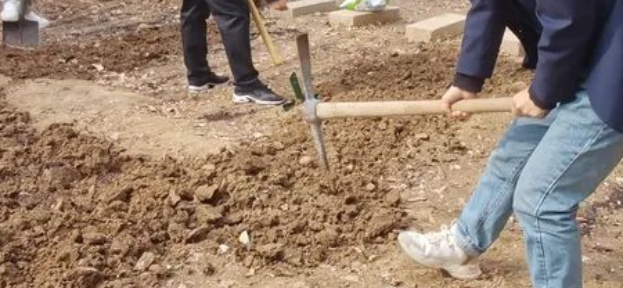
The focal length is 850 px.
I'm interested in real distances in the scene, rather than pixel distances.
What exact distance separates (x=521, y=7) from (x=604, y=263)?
1053mm

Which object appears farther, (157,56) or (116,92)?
(157,56)

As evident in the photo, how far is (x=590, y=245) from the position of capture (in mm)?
2961

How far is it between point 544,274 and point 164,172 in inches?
70.8

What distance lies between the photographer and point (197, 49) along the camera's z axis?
476 centimetres

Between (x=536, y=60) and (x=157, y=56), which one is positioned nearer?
(x=536, y=60)

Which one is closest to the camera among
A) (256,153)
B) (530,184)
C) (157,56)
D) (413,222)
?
(530,184)

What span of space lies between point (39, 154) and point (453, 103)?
6.89 feet

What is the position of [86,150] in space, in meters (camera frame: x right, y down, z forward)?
(-1.00, 0.02, 3.78)

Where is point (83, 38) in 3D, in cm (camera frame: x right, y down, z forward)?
(-169, -79, 626)

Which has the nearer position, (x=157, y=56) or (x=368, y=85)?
(x=368, y=85)

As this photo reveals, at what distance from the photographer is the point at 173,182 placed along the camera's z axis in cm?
342

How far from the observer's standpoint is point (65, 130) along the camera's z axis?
13.2ft

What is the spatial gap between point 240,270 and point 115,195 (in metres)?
0.73

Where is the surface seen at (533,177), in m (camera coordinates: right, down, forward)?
(0.56, 0.08, 2.15)

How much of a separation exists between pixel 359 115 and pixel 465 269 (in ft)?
1.94

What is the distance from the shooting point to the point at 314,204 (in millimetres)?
3189

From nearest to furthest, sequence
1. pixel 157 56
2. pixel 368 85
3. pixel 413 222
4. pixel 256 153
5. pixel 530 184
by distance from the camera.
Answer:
pixel 530 184 → pixel 413 222 → pixel 256 153 → pixel 368 85 → pixel 157 56

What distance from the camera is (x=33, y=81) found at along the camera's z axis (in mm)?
4992

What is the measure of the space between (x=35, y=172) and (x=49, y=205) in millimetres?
383

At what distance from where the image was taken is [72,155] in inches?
147

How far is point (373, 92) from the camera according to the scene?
4544mm

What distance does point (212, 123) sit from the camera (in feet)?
14.0
